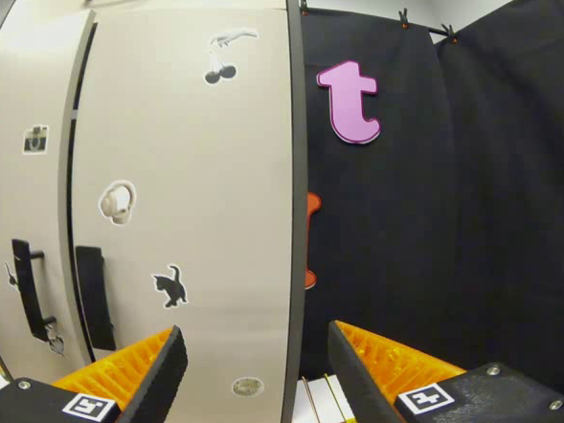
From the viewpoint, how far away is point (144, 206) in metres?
0.292

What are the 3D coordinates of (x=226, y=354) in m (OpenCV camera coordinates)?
(-0.062, 0.199, 0.330)

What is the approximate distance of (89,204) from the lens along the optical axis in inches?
10.90

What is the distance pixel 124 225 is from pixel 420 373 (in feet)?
0.974

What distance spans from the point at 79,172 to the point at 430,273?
96.3 centimetres

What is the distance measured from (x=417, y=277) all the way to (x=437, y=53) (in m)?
0.981

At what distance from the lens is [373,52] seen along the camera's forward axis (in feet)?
2.853

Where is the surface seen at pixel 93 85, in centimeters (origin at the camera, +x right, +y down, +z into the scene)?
(-20.9, -15.7, 26.5)

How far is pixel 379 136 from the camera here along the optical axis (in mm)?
862

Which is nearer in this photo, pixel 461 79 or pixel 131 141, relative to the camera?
pixel 131 141

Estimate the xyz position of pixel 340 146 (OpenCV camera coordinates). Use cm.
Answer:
(17.0, -20.6, 84.4)

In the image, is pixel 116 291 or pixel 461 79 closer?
pixel 116 291

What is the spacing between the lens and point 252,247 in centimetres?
32.7

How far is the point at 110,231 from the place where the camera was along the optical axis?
0.934 ft

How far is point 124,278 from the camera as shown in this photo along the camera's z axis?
11.50 inches

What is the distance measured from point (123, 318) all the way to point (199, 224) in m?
0.157

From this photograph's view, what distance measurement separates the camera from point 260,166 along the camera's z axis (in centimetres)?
32.2

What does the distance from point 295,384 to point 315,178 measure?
607 mm

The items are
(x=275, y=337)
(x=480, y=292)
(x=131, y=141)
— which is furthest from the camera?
(x=480, y=292)

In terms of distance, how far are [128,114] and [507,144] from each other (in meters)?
1.009

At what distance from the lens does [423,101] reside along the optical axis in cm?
88.8

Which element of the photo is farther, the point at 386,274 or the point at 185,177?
the point at 386,274

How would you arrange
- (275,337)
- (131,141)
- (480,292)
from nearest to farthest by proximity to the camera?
(131,141)
(275,337)
(480,292)
